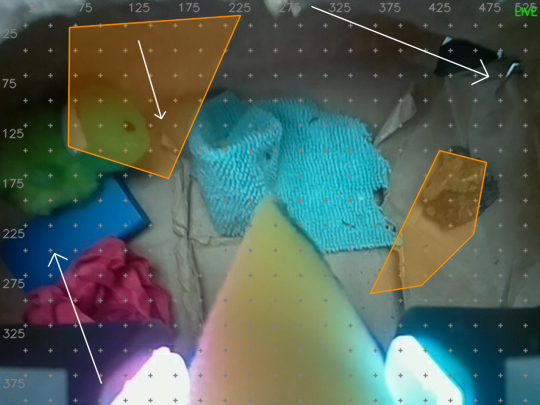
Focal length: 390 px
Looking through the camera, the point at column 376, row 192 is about 19.9 cm away.
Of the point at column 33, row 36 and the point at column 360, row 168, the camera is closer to the point at column 33, row 36.
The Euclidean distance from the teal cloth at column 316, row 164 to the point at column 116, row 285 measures 11.1 cm.
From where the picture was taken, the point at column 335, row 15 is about 16.6 cm away.
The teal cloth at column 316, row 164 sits 19.9 cm from the camera.
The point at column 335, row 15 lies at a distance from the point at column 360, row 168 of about 7.1 cm.
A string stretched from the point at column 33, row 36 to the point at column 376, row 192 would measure 16.3 cm.
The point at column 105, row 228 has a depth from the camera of 17.8 cm.
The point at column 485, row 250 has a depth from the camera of 20.6 cm.
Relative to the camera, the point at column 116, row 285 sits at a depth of 16.5 cm.
